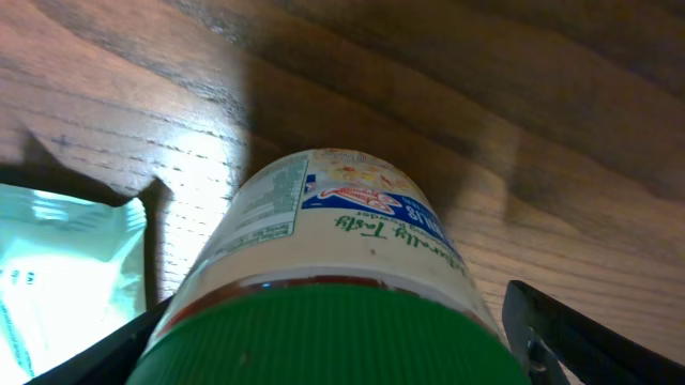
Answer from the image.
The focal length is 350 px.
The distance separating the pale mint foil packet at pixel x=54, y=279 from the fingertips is 0.079 m.
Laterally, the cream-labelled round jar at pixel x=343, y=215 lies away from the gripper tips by 0.001 m to the right.
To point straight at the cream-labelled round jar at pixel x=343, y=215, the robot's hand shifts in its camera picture up.
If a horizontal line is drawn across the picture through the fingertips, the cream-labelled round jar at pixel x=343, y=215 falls above it.
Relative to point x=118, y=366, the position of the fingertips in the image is higher.
